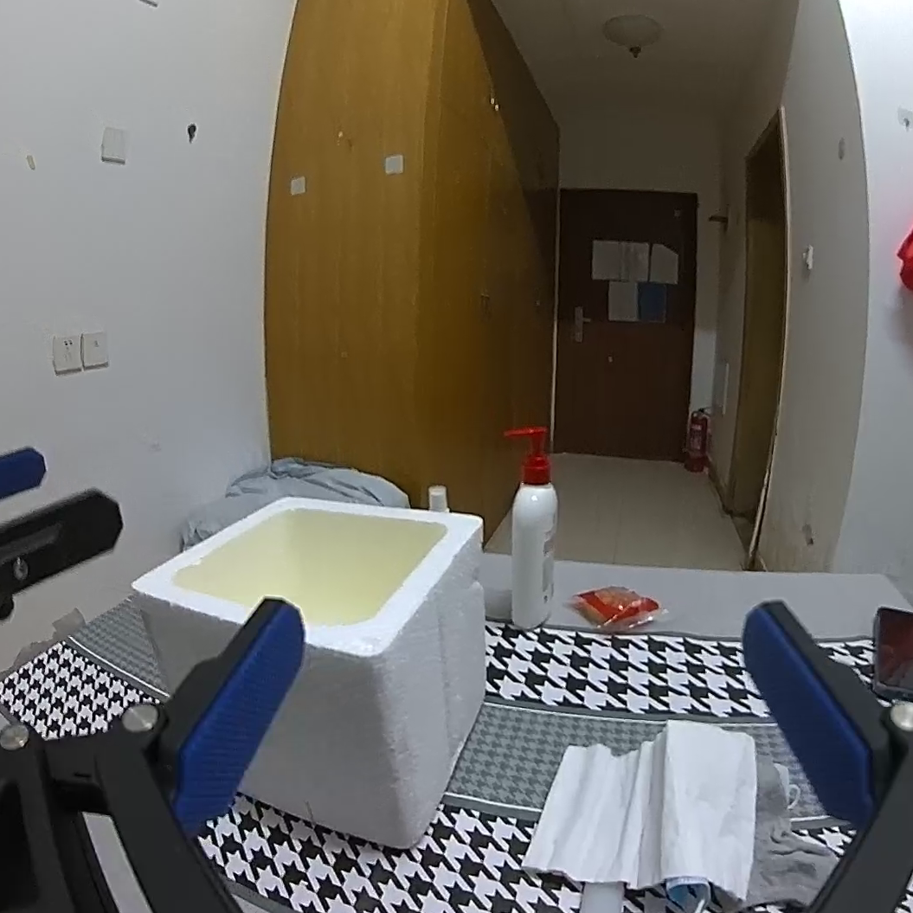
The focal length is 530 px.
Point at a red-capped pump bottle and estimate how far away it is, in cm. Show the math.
Pixel: (534, 545)
Opposite edges: (530, 426), (536, 627)
Apparent size = sqrt((536 - 530)**2 + (627 - 426)**2) = 201 px
True size ~ 20.2 cm
Distance from the camera = focal length * true size / apparent size = 530 * 20.2 / 201 = 53.3 cm
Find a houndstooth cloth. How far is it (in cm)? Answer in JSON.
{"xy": [608, 675], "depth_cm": 44.4}
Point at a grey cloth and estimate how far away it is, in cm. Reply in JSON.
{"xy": [789, 847], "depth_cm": 22.5}
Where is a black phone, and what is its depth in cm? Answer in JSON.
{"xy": [905, 652], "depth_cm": 40.6}
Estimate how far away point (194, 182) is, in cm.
119.0
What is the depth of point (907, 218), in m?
1.05
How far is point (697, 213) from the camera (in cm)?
353.0
